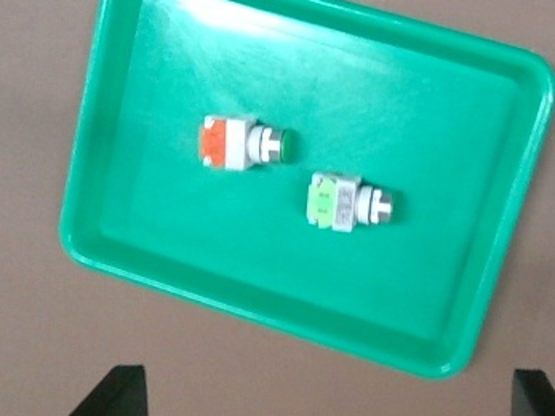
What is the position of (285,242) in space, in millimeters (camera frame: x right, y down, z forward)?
(8, 27, 500)

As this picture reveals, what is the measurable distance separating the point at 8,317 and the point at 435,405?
1.225ft

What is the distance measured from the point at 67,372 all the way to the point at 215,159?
0.249 m

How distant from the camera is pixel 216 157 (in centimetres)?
46.7

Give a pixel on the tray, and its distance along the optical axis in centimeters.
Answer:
(173, 213), 52.0 centimeters

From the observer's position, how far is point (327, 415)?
0.524 metres

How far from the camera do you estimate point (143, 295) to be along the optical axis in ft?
1.781

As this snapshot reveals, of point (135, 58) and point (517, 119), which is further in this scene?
point (135, 58)

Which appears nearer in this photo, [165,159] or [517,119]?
[517,119]

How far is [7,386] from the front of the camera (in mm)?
597

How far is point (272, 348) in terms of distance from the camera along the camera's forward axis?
20.59 inches

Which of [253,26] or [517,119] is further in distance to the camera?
[253,26]

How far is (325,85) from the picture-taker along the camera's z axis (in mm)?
464

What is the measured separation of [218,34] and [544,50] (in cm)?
24.3

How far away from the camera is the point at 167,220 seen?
1.717ft

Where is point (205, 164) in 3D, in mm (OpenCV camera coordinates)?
(-53, -34, 478)

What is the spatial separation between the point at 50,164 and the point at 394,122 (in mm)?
285

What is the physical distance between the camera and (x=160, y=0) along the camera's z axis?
0.483m
